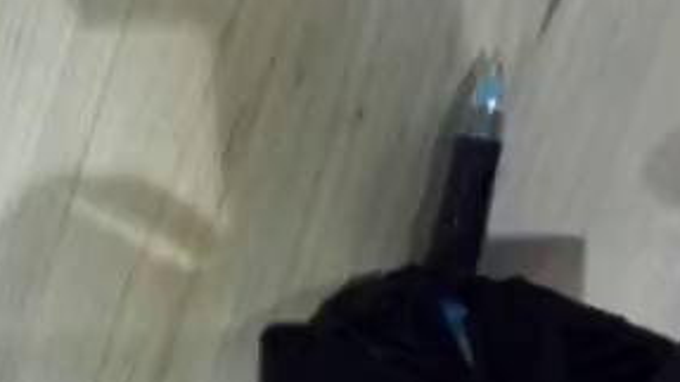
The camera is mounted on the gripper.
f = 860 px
The camera sees pixel x=112, y=340 at a depth of 21 cm.
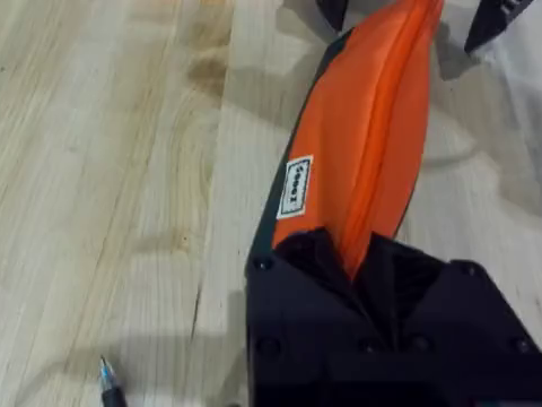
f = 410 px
The camera sees pixel x=76, y=111 at a depth of 30 cm.
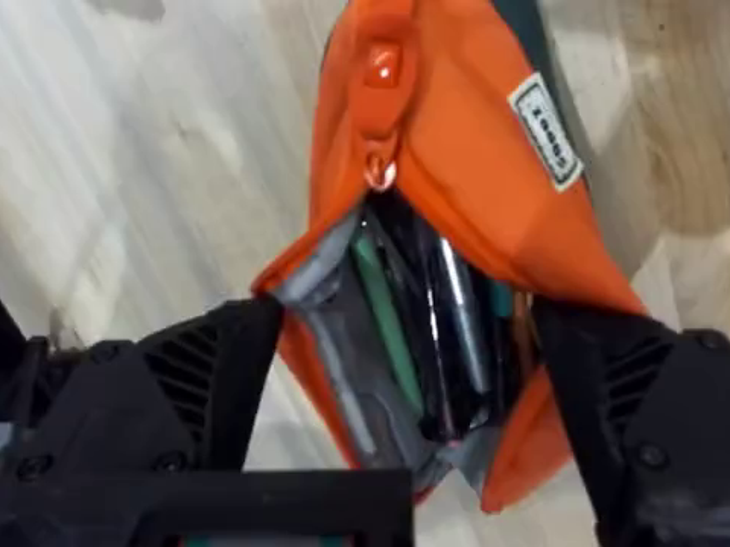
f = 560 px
The camera sees pixel x=490, y=190 at a depth of 18 cm.
